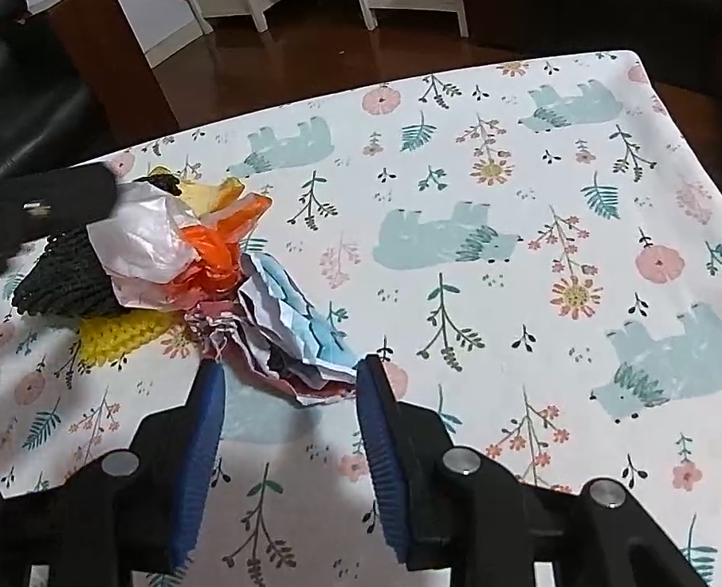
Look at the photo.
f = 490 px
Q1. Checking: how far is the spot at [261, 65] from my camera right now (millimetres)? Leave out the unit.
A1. 1548

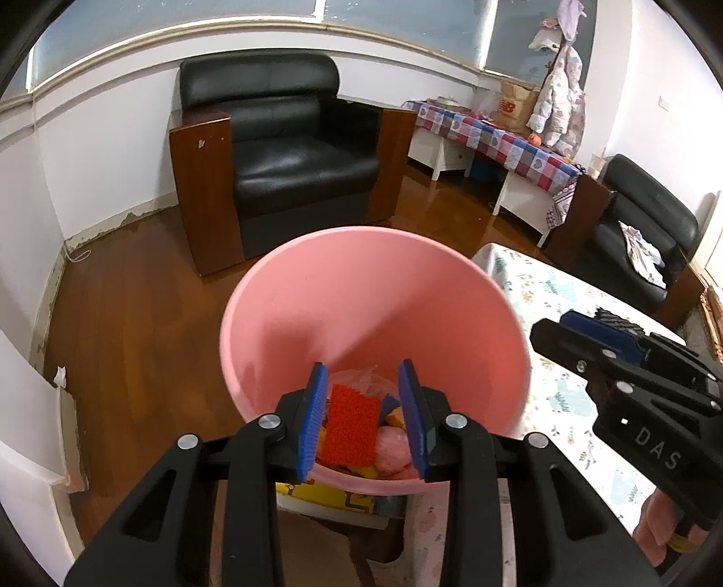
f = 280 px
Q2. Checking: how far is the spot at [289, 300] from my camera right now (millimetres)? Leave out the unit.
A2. 254

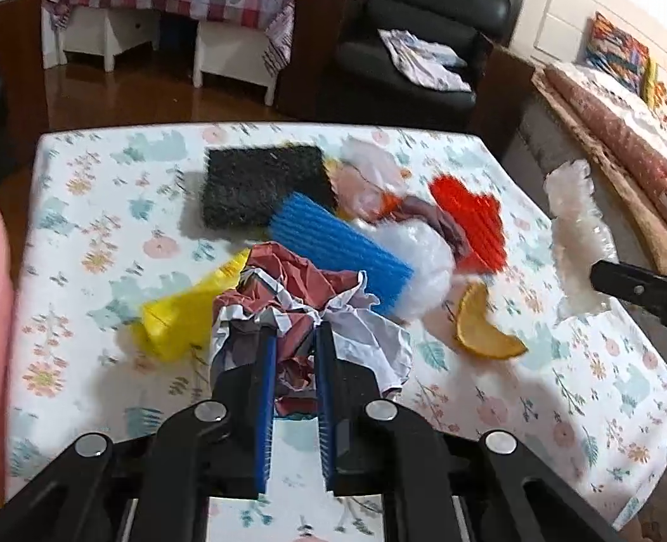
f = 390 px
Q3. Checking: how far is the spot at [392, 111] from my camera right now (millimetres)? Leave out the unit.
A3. 1339

